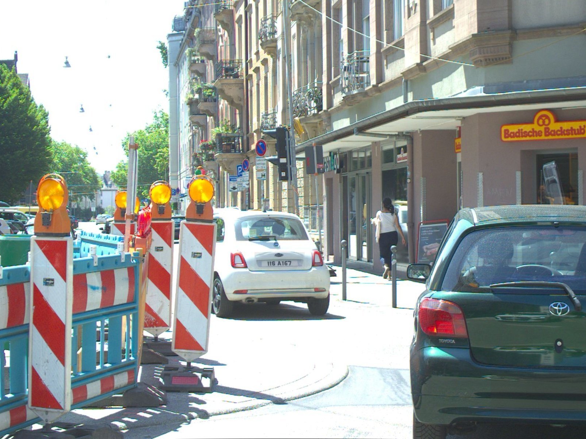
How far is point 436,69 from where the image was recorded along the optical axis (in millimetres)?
26002

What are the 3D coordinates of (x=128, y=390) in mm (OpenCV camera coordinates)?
(-1119, 1156, 8540)

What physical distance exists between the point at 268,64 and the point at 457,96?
36221 millimetres

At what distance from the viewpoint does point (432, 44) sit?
85.4 ft

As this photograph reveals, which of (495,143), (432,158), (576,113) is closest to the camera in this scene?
(576,113)

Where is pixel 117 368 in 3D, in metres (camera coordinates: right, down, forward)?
(-1.18, 1.00, 8.45)

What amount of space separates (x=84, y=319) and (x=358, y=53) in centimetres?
2881

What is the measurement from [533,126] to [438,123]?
2.71 m

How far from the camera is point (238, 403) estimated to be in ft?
30.4

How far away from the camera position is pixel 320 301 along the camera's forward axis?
17.7 m

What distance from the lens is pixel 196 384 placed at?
9.84 m

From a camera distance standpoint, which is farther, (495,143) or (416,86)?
(416,86)

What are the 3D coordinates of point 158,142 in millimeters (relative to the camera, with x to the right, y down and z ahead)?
(-1207, -683, 11252)

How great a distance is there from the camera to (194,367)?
11.1m

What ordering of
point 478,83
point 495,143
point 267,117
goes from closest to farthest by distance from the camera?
point 495,143, point 478,83, point 267,117

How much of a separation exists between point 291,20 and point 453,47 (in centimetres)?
2771

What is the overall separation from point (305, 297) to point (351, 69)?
22.3m

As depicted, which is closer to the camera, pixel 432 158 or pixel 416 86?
pixel 432 158

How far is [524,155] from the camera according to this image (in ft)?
68.0

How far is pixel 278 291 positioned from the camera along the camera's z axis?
16.9 meters

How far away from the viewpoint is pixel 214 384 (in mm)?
9854

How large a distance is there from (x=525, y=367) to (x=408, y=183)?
2202cm

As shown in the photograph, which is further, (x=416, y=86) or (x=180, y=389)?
(x=416, y=86)
